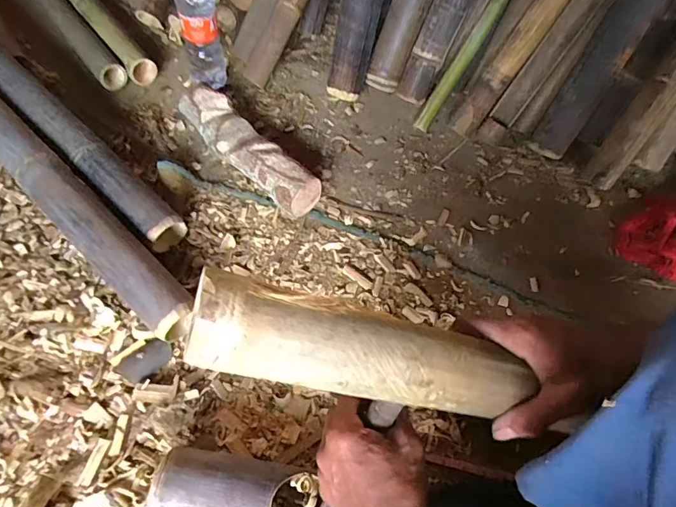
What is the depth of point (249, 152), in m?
0.738
